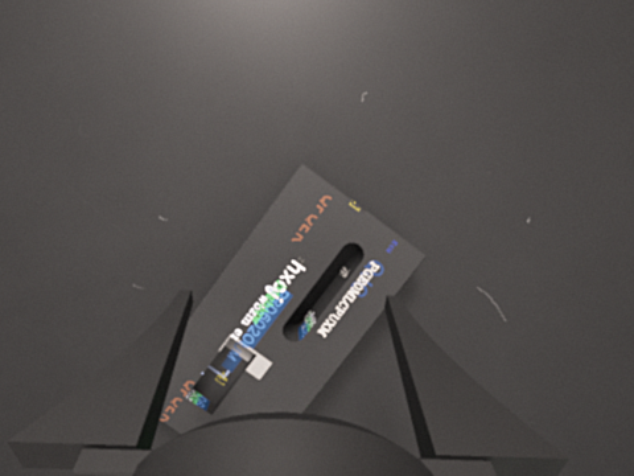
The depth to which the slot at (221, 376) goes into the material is 0.9 cm.
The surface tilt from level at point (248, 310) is 0 degrees.
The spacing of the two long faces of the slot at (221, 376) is 1.5 cm.
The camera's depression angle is 82 degrees.
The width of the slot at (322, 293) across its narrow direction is 1.1 cm.
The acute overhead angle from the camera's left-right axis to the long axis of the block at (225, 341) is 53 degrees.
